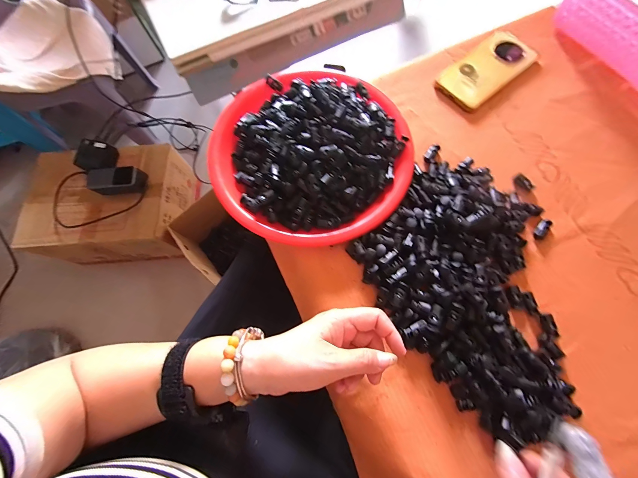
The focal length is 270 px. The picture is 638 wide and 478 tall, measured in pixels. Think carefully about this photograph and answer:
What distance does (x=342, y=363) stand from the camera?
0.215 metres

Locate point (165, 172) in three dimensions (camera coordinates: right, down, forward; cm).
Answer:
(-41.1, -17.8, 72.6)

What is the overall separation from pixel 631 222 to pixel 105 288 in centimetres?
148.1

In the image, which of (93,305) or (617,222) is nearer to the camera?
(617,222)

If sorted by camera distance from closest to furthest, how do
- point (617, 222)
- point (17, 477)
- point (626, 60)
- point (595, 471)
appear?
point (17, 477) < point (595, 471) < point (617, 222) < point (626, 60)

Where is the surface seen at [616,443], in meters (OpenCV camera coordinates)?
(0.294, 0.203, 0.269)

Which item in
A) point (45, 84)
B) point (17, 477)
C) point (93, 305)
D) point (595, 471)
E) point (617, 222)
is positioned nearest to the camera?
point (17, 477)

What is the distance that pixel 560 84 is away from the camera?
403 mm

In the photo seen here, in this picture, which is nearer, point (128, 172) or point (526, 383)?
point (526, 383)

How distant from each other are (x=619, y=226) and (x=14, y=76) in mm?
1252

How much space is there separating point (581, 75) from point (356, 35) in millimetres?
420

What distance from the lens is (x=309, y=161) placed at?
317 mm

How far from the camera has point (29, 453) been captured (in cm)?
15.9

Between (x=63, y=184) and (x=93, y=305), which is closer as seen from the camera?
(x=63, y=184)

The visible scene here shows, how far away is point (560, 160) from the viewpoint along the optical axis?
0.372m

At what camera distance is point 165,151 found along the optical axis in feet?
2.387

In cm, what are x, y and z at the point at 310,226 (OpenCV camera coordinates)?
(-1.0, -1.5, 32.2)

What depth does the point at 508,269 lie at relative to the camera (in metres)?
0.318

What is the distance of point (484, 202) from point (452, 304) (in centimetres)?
12.8

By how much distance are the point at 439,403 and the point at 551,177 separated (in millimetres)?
320

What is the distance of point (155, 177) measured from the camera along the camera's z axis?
0.723 meters

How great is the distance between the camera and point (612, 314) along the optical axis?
30.6cm

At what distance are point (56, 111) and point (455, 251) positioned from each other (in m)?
1.430
